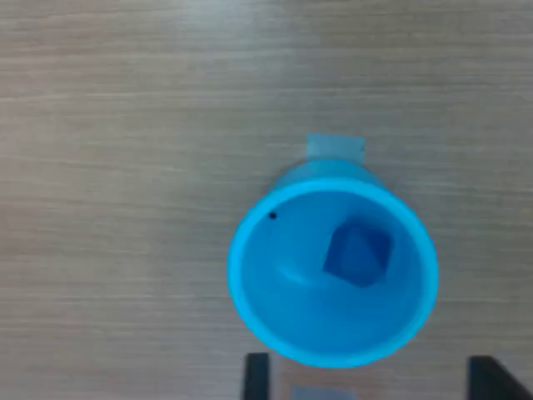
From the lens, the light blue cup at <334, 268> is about 30.2 cm away.
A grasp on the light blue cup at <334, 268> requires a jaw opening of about 9.7 cm.
